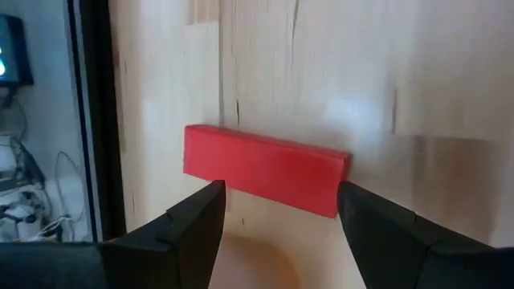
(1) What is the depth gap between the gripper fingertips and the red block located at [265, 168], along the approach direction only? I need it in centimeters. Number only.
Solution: 2.1
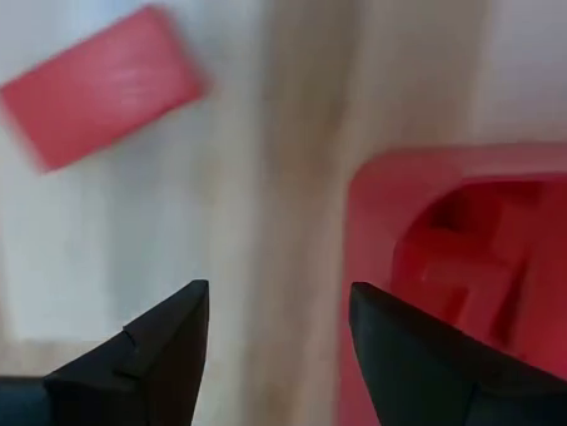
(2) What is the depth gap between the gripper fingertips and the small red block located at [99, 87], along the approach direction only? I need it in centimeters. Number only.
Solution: 3.4
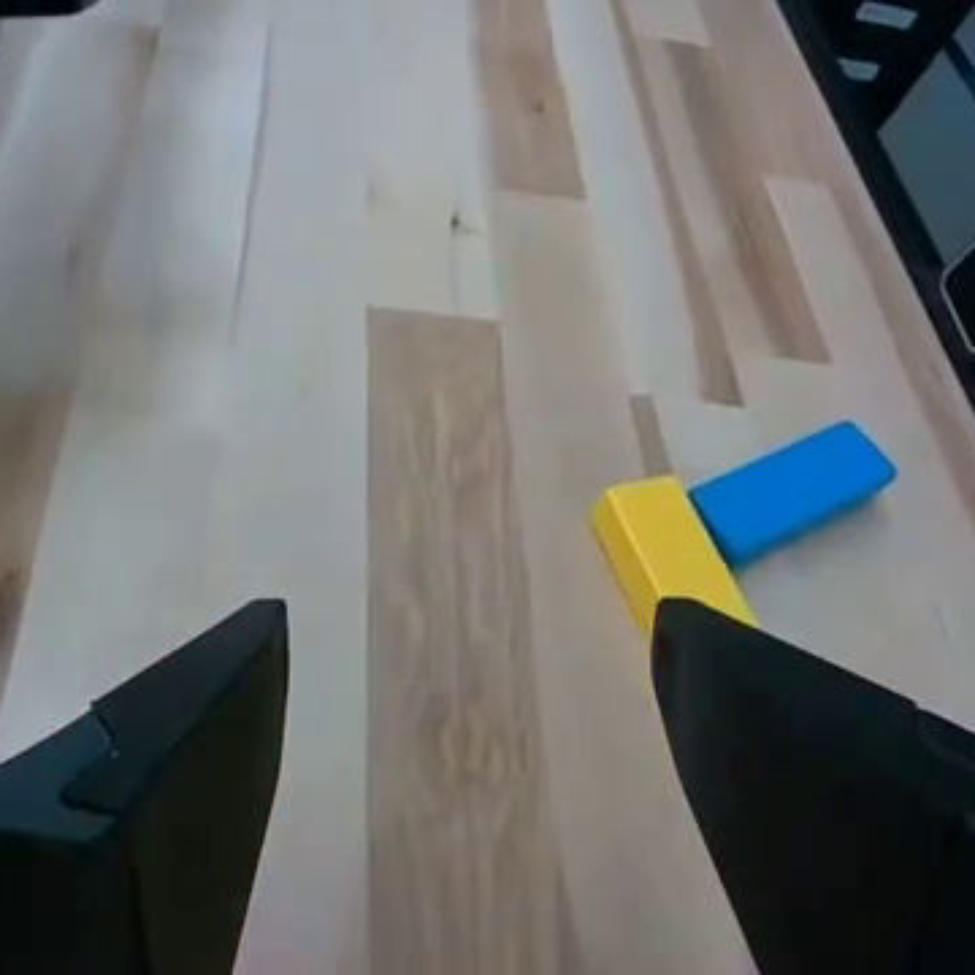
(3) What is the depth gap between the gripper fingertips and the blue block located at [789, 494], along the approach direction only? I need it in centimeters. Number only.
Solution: 15.4
